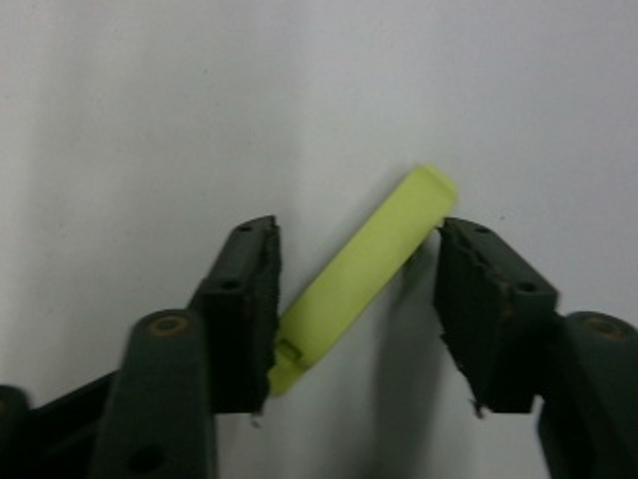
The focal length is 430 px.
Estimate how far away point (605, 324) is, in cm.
6.6
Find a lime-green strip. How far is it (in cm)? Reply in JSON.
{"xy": [369, 258], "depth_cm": 10.7}
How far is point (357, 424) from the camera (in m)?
0.105
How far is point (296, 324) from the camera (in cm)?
10.1
